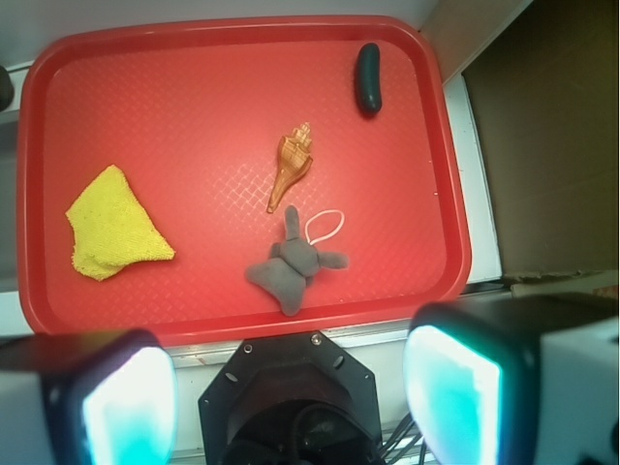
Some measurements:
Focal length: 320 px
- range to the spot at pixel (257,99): 0.31 metres
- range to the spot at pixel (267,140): 0.30 metres
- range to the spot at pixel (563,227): 0.25 metres
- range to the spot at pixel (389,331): 0.29 metres
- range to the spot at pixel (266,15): 0.31 metres
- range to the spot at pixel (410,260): 0.30 metres
